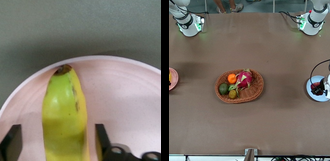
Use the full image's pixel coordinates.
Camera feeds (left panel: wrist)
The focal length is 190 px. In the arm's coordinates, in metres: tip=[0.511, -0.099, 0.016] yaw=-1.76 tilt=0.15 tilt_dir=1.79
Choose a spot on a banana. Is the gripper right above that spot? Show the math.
Banana: pixel (65, 129)
Going straight down, the gripper lands at: (58, 132)
Gap right in the picture ≈ 0.009 m
Gap up in the picture ≈ 0.013 m
Picture right, in the arm's axes = (cos(yaw), sin(yaw)) = (cos(-1.76), sin(-1.76)) = (-0.188, -0.982)
Picture up, in the arm's axes = (-sin(yaw), cos(yaw)) = (0.982, -0.188)
Move = gap right × picture right + gap up × picture up = 0.009 × (-0.188, -0.982) + 0.013 × (0.982, -0.188) = (0.011, -0.011) m
New position = tip + move = (0.511, -0.099) + (0.011, -0.011) = (0.522, -0.110) m
Distance to move = √(0.011² + (-0.011)²) = 0.016 m
Lined up (within 0.02 m)? 0.016 < 0.02, so yes
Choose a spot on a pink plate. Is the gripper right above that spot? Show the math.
Pink plate: pixel (147, 107)
Going straight down, the gripper lands at: (58, 132)
Gap right in the picture ≈ 0.078 m
Gap up in the picture ≈ 0.019 m
Picture right, in the arm's axes = (cos(yaw), sin(yaw)) = (cos(-1.76), sin(-1.76)) = (-0.188, -0.982)
Picture up, in the arm's axes = (-sin(yaw), cos(yaw)) = (0.982, -0.188)
Move = gap right × picture right + gap up × picture up = 0.078 × (-0.188, -0.982) + 0.019 × (0.982, -0.188) = (0.004, -0.080) m
New position = tip + move = (0.511, -0.099) + (0.004, -0.080) = (0.515, -0.179) m
Distance to move = √(0.004² + (-0.080)²) = 0.080 m
Lined up (within 0.02 m)? 0.080 ≥ 0.02, so no
